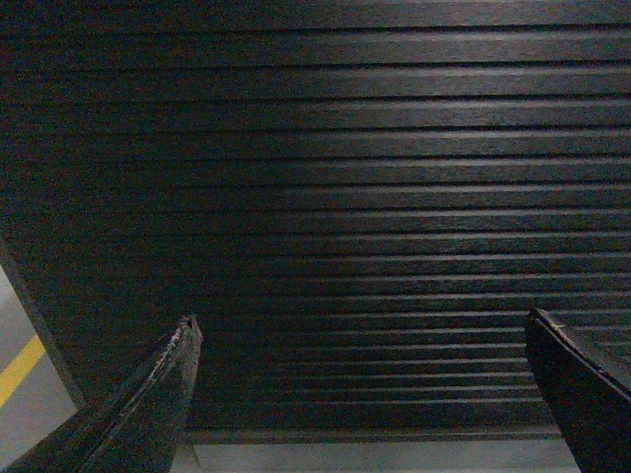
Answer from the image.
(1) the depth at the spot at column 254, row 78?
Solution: ~28.0 centimeters
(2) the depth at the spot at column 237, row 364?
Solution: ~41.8 centimeters
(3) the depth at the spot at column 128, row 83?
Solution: ~28.0 centimeters
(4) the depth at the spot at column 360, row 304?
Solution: ~38.1 centimeters
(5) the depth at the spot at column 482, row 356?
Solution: ~41.4 centimeters
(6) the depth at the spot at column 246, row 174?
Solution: ~31.5 centimeters
